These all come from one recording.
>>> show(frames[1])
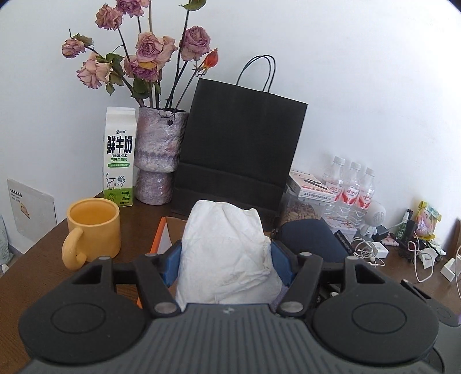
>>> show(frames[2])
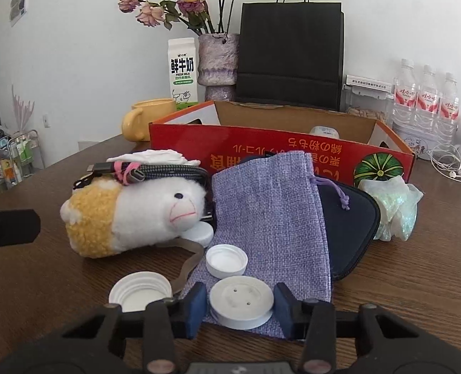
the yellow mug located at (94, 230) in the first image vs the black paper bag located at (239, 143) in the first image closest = yellow mug
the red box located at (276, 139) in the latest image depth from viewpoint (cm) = 29.2
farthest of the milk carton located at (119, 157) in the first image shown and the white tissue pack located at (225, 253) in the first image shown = milk carton
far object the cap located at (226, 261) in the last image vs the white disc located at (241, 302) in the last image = cap
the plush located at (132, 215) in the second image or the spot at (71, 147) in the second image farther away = spot at (71, 147) in the second image
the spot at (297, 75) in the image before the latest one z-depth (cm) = 50.7
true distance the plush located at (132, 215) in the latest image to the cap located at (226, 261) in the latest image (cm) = 7.8
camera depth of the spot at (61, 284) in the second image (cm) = 17.4
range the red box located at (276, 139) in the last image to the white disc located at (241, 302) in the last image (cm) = 20.7
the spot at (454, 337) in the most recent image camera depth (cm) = 11.5
